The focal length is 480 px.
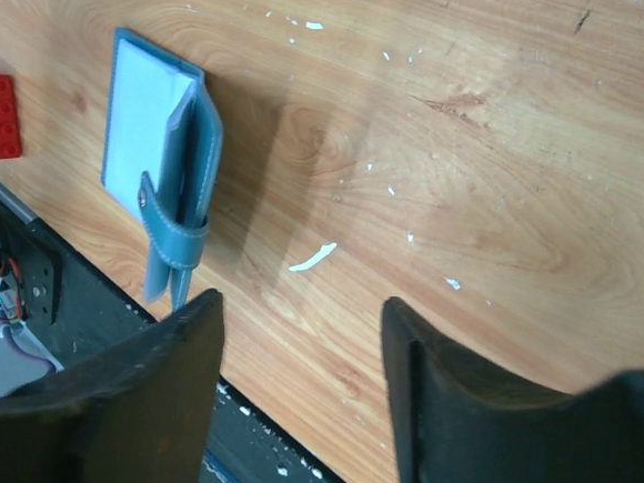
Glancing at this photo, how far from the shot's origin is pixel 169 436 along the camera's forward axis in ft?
0.292

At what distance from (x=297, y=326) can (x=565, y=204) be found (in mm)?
144

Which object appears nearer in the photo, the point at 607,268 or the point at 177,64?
the point at 607,268

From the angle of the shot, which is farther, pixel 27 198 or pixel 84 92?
pixel 27 198

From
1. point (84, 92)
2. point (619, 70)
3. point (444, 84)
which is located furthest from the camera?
point (84, 92)

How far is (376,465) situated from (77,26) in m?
0.320

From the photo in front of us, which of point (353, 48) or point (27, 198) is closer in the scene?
point (353, 48)

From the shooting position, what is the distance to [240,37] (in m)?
0.231

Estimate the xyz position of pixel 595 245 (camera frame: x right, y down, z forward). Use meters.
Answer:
(0.095, 0.002, 0.164)

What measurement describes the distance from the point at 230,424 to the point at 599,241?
244 mm

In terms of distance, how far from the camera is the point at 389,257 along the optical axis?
0.696 feet

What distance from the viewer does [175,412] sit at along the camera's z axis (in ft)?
0.304

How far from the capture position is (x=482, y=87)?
17.4cm

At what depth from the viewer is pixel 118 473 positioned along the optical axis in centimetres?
6.6

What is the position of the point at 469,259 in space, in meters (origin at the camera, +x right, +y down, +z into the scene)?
(0.059, 0.007, 0.191)

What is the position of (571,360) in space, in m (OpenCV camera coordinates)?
(0.093, 0.045, 0.177)

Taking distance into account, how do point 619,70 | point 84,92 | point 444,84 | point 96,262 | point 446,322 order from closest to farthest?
point 619,70 → point 444,84 → point 446,322 → point 84,92 → point 96,262

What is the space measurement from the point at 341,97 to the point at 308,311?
0.354 feet

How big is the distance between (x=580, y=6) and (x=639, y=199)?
6.5 centimetres

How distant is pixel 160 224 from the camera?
7.68 inches

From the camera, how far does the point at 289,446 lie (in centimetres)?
28.3

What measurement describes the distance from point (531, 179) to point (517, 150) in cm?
1.1

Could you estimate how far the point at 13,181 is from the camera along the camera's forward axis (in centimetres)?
40.6
